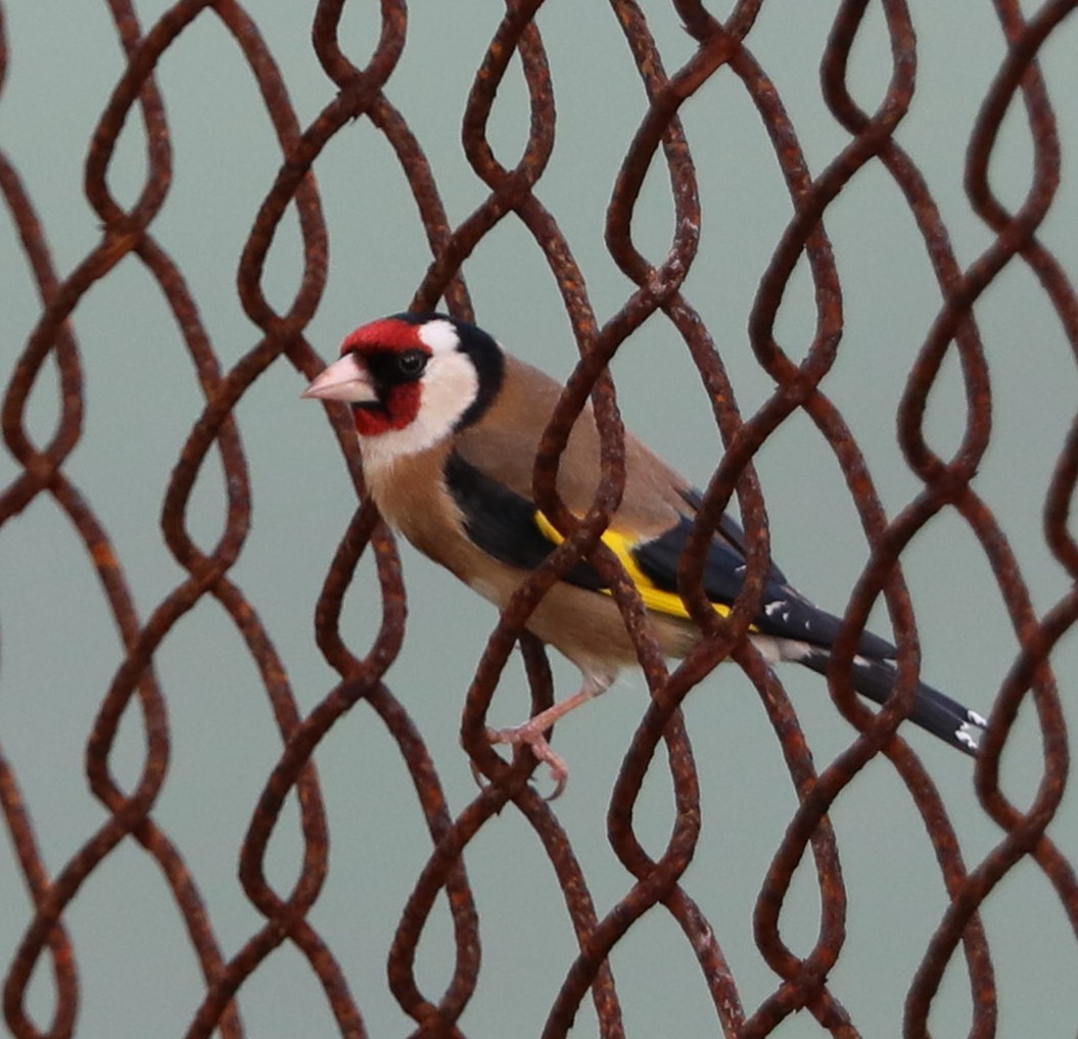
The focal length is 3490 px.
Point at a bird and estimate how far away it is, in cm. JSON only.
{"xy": [496, 527], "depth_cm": 54.4}
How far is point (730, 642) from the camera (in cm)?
36.8
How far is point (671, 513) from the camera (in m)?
0.545
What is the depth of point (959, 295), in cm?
34.8
